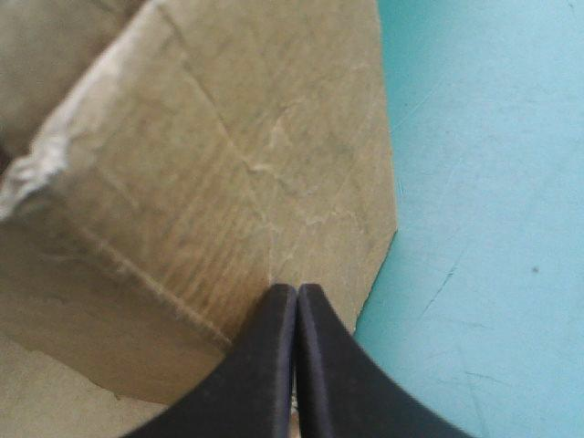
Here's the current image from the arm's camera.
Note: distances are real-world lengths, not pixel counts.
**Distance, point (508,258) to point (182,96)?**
18.8 cm

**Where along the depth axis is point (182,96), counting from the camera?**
7.6 cm

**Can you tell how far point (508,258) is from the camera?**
21.3 cm

